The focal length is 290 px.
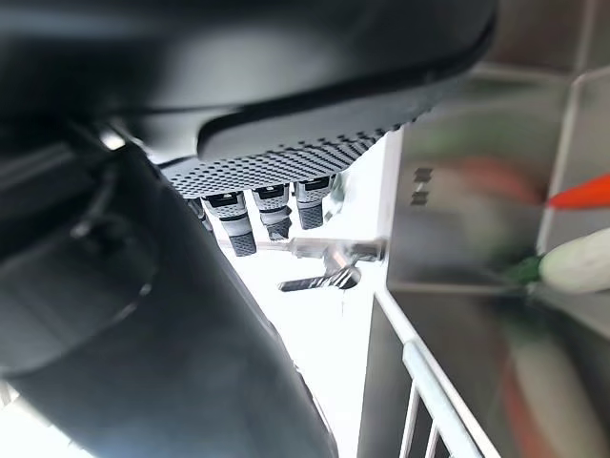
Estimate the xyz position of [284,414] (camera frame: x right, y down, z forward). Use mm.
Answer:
(-5, 47, 76)

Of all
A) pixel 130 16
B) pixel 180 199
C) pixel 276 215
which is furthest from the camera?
pixel 276 215

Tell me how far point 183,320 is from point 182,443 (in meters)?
0.030

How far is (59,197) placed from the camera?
48 millimetres

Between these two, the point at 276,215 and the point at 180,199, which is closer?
the point at 180,199

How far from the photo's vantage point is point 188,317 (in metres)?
0.057

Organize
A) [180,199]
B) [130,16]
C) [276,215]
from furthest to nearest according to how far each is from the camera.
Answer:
[276,215], [180,199], [130,16]

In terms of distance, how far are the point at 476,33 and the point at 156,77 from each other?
2.53 inches

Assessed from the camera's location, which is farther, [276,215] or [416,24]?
[276,215]

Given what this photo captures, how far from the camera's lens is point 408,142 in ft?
1.200

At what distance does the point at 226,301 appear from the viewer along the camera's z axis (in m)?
0.063

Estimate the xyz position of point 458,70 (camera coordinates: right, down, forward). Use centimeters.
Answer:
(3.6, -3.9, 6.6)

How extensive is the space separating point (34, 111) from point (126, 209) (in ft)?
0.072

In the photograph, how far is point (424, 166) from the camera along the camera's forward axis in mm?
373

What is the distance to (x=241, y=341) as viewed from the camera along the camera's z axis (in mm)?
65

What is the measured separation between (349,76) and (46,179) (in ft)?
0.194

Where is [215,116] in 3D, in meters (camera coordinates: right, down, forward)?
(-0.019, -0.026, 0.063)

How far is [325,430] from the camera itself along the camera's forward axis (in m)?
0.093

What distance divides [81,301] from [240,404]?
0.041 m

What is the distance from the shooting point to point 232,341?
63mm

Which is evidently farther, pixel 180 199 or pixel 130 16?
pixel 180 199

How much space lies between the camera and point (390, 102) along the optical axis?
0.227ft
